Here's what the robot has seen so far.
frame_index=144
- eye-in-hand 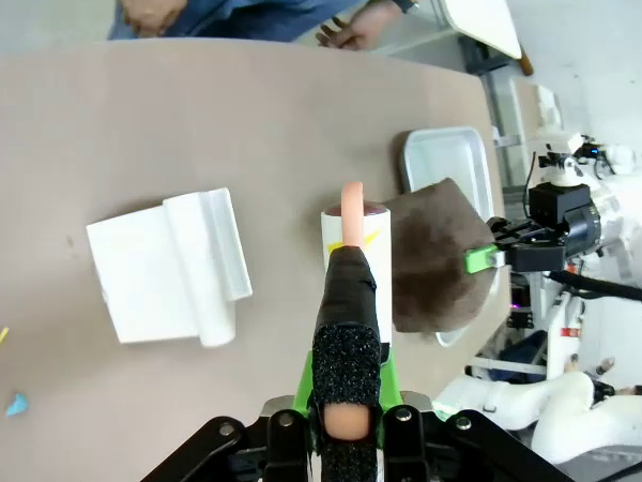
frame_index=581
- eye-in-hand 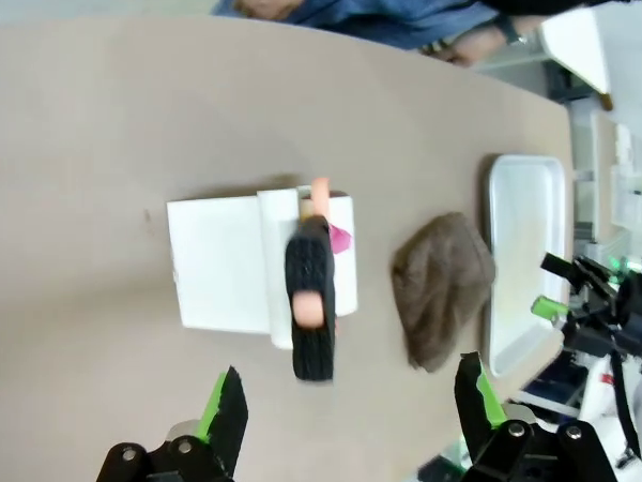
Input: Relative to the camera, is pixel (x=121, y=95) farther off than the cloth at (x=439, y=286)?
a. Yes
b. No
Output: b
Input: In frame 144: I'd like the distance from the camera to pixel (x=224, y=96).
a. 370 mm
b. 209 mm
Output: a
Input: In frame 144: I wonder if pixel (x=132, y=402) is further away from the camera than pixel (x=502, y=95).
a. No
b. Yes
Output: a
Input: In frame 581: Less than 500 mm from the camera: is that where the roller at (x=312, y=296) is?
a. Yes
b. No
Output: a
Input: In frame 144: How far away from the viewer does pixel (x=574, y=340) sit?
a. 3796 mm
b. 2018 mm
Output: b
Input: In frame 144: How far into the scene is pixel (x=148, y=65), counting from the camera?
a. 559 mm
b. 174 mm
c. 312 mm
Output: c
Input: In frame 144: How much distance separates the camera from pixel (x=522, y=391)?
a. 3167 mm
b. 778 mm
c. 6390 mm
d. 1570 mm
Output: b
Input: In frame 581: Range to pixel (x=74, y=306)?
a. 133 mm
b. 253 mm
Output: b
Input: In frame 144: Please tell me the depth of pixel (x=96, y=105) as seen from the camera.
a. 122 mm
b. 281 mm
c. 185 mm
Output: b
